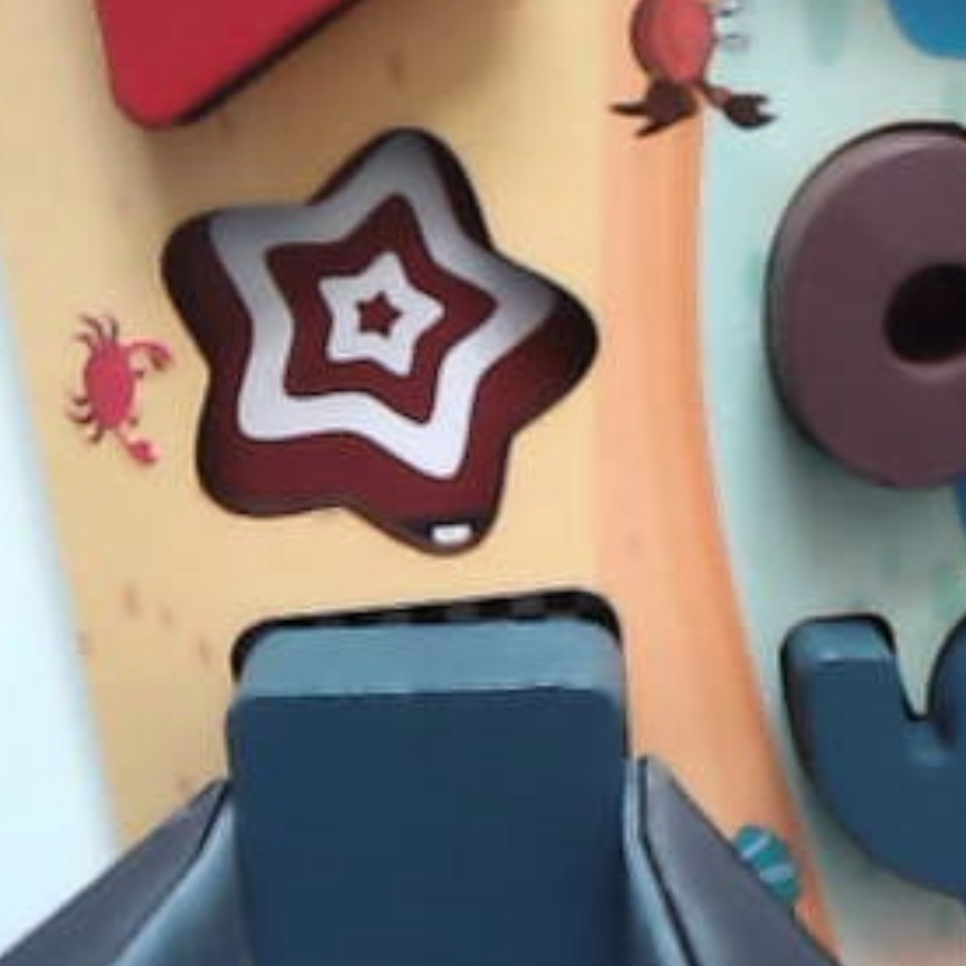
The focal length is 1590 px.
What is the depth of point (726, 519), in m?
0.137
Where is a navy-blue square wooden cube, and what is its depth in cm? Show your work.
Location: (425, 803)
Edges: (235, 828), (620, 816)
Apparent size = sqrt((620 - 235)**2 + (828 - 816)**2) = 385 px
True size ~ 2.8 cm
Distance from the camera = focal length * true size / apparent size = 1590 * 2.8 / 385 = 11.6 cm
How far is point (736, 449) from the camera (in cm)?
13.5
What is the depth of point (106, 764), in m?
0.143
